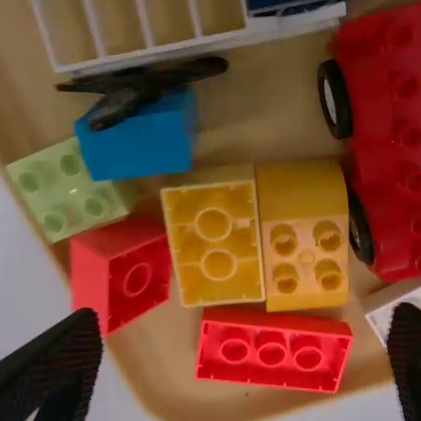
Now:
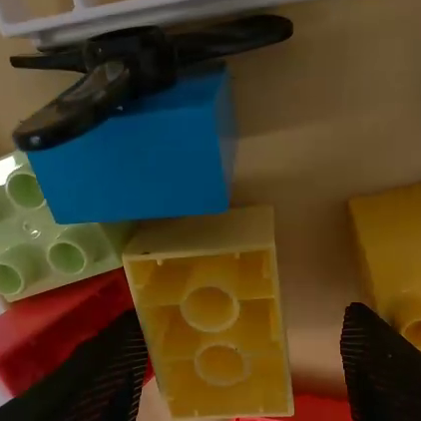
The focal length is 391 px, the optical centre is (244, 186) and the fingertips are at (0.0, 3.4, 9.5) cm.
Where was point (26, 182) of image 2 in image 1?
[71, 159]
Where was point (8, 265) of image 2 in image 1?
[56, 214]
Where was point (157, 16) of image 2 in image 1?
[148, 60]
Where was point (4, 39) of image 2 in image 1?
[54, 73]
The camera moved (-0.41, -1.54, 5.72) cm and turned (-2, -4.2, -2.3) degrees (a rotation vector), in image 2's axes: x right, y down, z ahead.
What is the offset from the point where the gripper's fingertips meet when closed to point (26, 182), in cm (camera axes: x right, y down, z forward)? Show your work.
Same point in image 1: (71, 159)
Lens distortion: small
Corrected for the turn = (71, 159) rotated by (2, 4.2, 2.3) degrees = (105, 140)
Parallax in x = 105 - 26 = 79 px
Pixels from centre = 105 - 244 = -139 px
Depth = (focal length * move right - pixels from centre * move ahead) / parallax = (391 * (-0.41) - (-139) * 5.72) / 79 = (-160.31 - (-795.08)) / 79 = 634.77 / 79 = 8.0 cm
Right of the camera = (x - centre x) * depth / focal length = (26 - 244) * 8.0 / 391 = -4.5 cm
Down from the camera = (y - centre y) * depth / focal length = (182 - 186) * 8.0 / 391 = -0.1 cm
From the fingertips = (right, down, depth) - fingertips = (-4.5, -0.1, 8.0) - (0.0, 3.4, 9.5) = (-4.5, -3.5, -1.5) cm
If I closed now, would that point be between the fingertips? no
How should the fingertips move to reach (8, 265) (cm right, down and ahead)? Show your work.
Same point in image 1: (56, 214)
Lens distortion: small
Corrected for the turn = (56, 214) rotated by (2, 4.2, 2.3) degrees = (90, 193)
Parallax in x = 90 - 8 = 82 px
Pixels from centre = 90 - 244 = -154 px
Depth = (focal length * move right - pixels from centre * move ahead) / parallax = (391 * (-0.41) - (-154) * 5.72) / 82 = (-160.31 - (-880.88)) / 82 = 720.57 / 82 = 8.8 cm
Right of the camera = (x - centre x) * depth / focal length = (8 - 244) * 8.8 / 391 = -5.3 cm
Down from the camera = (y - centre y) * depth / focal length = (265 - 186) * 8.8 / 391 = 1.8 cm
From the fingertips = (right, down, depth) - fingertips = (-5.3, 1.8, 8.8) - (0.0, 3.4, 9.5) = (-5.3, -1.6, -0.7) cm
If I closed now, would that point be between the fingertips? no
